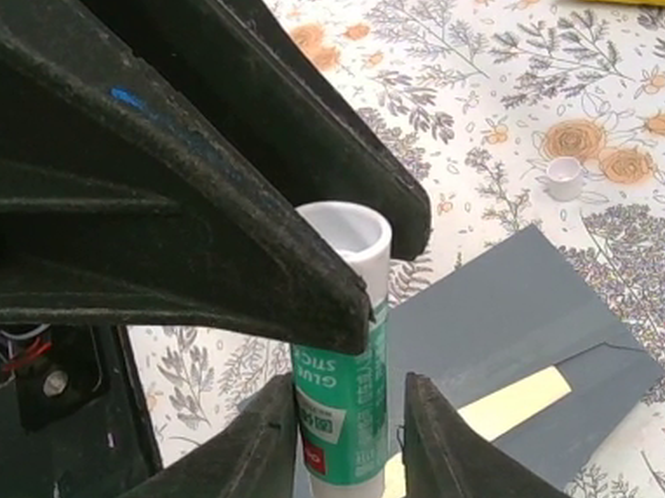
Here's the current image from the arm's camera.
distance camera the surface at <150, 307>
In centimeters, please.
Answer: Its depth is about 11.9 cm.
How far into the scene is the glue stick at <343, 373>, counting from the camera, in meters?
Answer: 0.124 m.
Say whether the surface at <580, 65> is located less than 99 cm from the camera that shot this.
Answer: Yep.
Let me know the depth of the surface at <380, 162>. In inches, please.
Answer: 4.7 in from the camera.
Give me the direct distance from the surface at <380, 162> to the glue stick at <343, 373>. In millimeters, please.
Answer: I'd say 38 mm.
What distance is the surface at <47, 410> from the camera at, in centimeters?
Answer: Its depth is about 48.6 cm.
